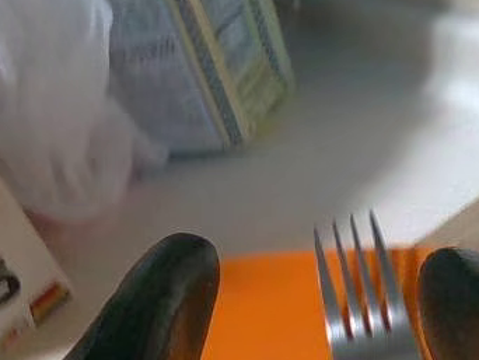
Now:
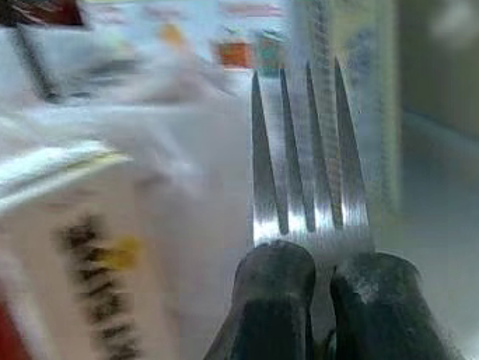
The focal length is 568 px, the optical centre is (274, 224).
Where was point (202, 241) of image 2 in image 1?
[45, 133]
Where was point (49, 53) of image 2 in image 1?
out of view
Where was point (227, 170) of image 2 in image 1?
[49, 48]
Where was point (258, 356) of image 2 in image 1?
on the gripper
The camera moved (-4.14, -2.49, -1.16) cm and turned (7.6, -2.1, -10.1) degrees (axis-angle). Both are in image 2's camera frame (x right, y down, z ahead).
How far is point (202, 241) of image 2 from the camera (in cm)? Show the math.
In image 1: (45, 133)
Lens distortion: small
With the camera's turn undone = (45, 133) rotated by (-7.6, 2.1, 10.1) degrees = (85, 174)
Disparity in x = 85 − 202 = -117 px
Pixels from centre = 85 − 274 = -189 px
Depth = (focal length × move right − pixels from centre × move ahead) ÷ disparity = (568 × (-4.14) − (-189) × (-1.16)) ÷ (-117) = (-2351.52 − 219.24) ÷ (-117) = -2570.76 ÷ (-117) = 22.0 cm
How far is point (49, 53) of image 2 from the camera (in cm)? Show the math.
In image 1: out of view, so can't triangulate
Depth ≈ 22.9 cm
